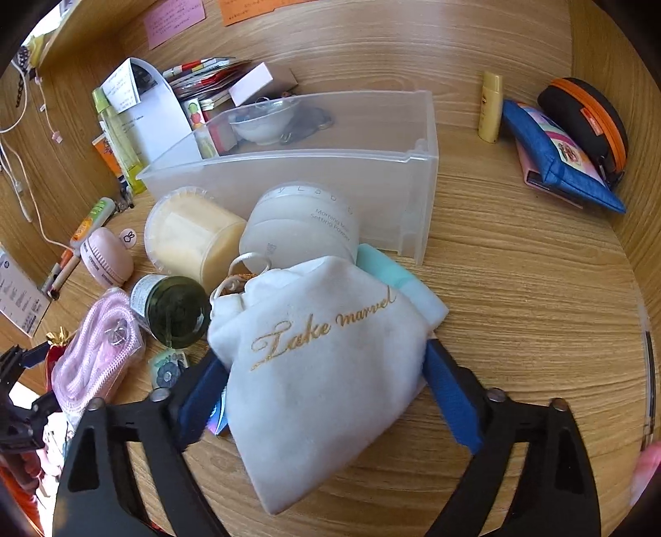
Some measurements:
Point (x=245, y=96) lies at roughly 271 mm from the camera.
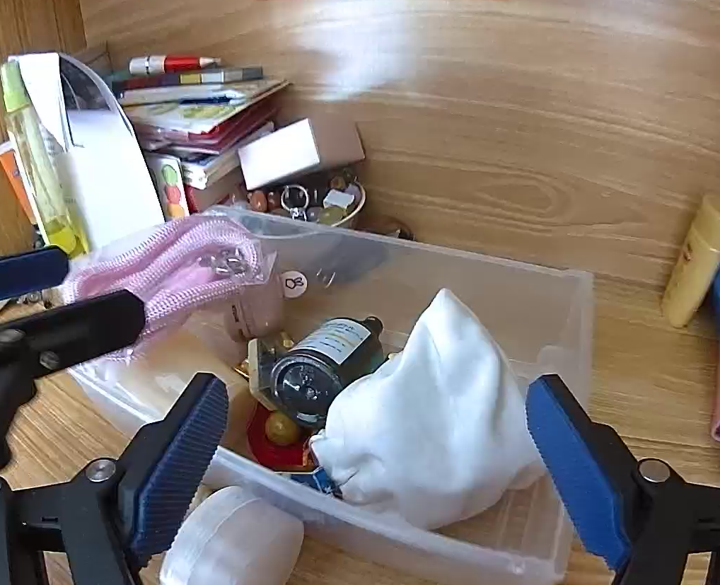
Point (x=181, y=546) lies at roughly 131 mm from the camera.
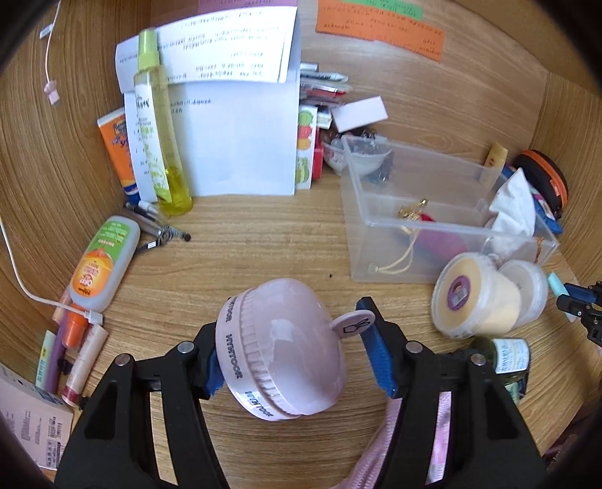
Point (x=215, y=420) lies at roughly 107 mm from the camera.
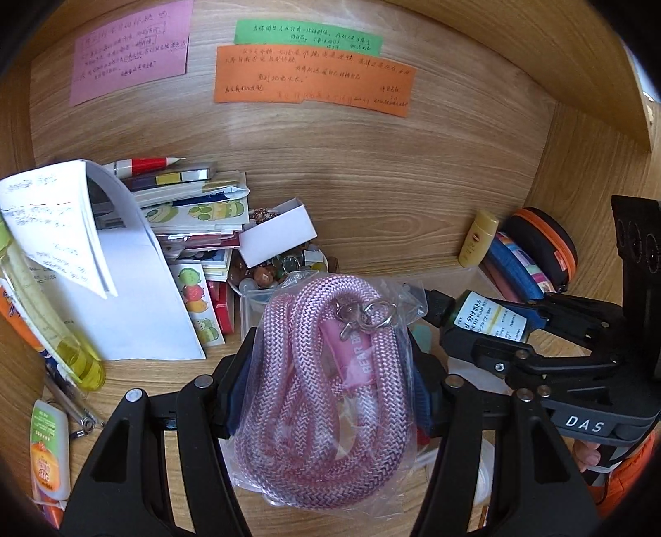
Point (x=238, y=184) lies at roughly 196 mm from the camera.
